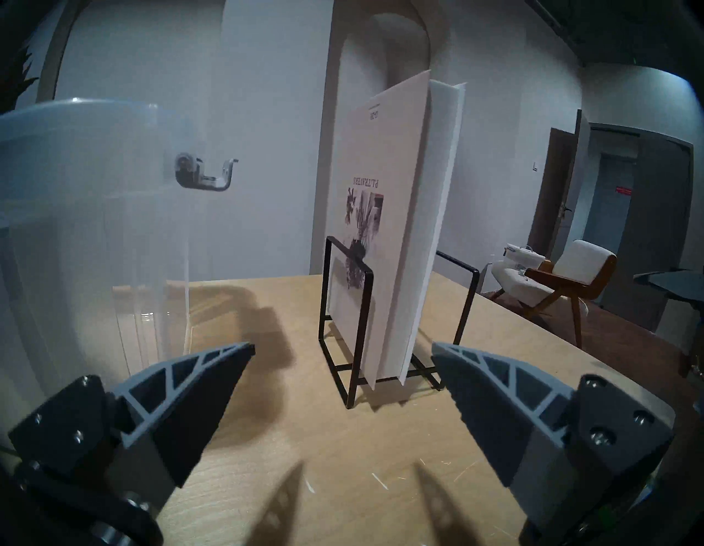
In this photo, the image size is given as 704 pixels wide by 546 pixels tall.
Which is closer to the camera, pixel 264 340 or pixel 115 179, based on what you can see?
pixel 115 179

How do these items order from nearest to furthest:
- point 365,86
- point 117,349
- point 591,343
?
1. point 117,349
2. point 365,86
3. point 591,343

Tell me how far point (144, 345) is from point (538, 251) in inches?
152.76

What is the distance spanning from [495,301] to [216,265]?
8.244ft

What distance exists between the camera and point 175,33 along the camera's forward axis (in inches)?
37.61

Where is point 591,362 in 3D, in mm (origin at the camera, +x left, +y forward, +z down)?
(-381, 348, 142)

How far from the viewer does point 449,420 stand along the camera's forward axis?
245 mm

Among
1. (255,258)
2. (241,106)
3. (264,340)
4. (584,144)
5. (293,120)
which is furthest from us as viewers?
(584,144)

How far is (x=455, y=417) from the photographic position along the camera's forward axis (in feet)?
0.816

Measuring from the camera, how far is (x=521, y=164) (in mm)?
2424

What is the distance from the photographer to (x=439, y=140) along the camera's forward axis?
166 millimetres

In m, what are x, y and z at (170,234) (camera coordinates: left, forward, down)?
(0.109, 0.156, -0.022)

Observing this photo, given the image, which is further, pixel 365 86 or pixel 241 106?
pixel 365 86

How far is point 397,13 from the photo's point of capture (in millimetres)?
1384

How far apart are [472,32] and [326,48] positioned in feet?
3.647

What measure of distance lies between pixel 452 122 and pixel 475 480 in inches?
10.51

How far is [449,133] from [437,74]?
6.173 feet

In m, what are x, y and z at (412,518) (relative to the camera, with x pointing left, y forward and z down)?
(-0.046, 0.156, 0.170)

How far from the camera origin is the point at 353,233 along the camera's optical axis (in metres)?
0.264

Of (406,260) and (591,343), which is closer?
(406,260)

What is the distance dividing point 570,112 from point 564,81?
0.386 meters

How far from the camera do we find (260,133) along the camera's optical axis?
1151mm

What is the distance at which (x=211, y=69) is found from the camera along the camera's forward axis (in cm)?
109.5
